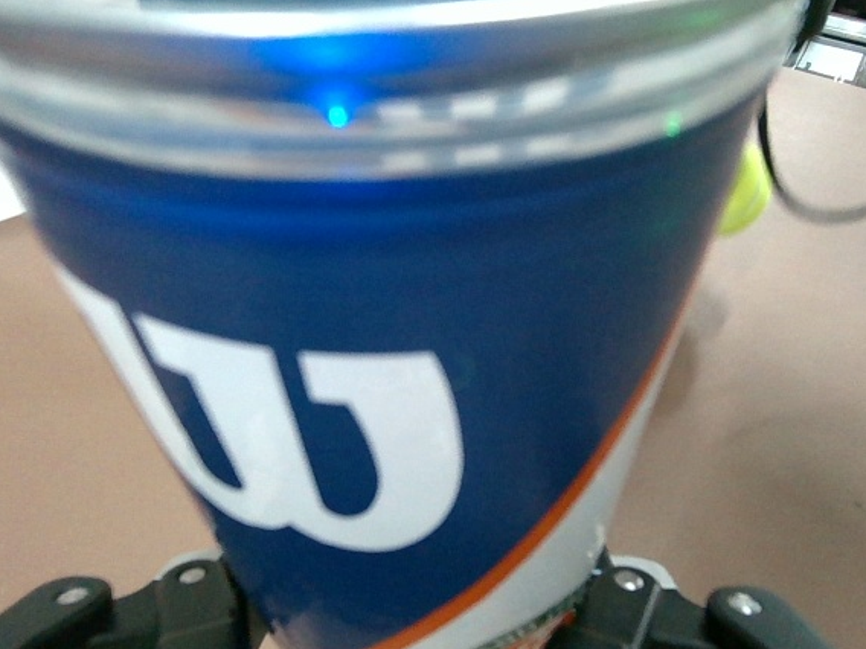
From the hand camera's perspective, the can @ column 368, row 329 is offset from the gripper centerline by 7.1 cm up.
